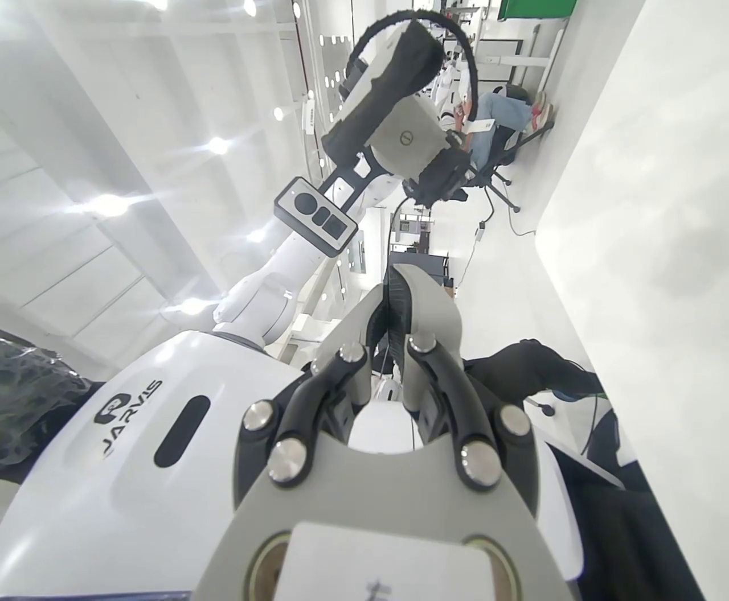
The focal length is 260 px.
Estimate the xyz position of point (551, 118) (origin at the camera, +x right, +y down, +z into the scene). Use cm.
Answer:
(126.0, -124.5, 194.2)

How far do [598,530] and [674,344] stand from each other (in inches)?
18.01

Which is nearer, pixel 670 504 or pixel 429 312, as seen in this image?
pixel 429 312

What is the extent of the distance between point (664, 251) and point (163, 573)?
0.559m

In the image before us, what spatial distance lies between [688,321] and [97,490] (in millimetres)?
549

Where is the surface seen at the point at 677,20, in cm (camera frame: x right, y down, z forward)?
(30.6, -27.4, 26.0)

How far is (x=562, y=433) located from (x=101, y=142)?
189.35 inches

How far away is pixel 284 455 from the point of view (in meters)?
0.058

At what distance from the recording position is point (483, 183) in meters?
2.330

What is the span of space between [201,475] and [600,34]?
2.506 meters

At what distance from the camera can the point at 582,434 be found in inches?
47.96

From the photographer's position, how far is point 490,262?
309.6cm

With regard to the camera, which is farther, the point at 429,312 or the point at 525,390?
the point at 525,390

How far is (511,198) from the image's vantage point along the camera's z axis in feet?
8.533

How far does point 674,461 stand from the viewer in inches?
8.49

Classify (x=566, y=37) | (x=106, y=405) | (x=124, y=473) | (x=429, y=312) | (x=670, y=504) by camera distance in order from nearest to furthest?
(x=429, y=312)
(x=670, y=504)
(x=124, y=473)
(x=106, y=405)
(x=566, y=37)

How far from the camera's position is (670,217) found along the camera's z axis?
0.247 meters

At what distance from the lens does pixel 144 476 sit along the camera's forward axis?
0.247 m

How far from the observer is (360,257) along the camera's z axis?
548.4cm

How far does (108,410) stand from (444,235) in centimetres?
530.8

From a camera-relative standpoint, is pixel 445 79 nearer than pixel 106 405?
No

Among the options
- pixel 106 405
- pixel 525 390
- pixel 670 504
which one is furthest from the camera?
pixel 525 390

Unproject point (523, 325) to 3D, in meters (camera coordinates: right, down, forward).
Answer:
(1.111, 0.356, 2.045)
